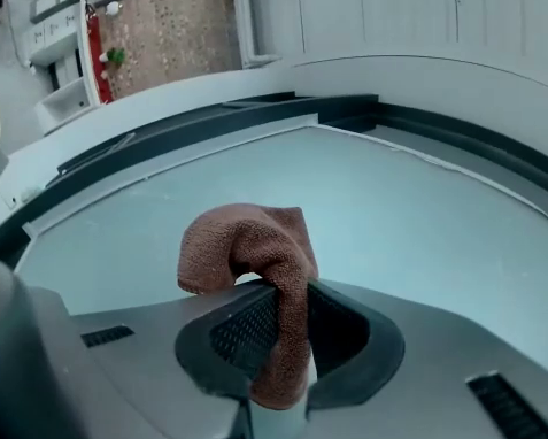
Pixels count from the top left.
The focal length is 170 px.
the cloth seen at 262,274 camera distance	10.2 centimetres
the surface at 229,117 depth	51.5 centimetres
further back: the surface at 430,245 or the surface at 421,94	the surface at 421,94
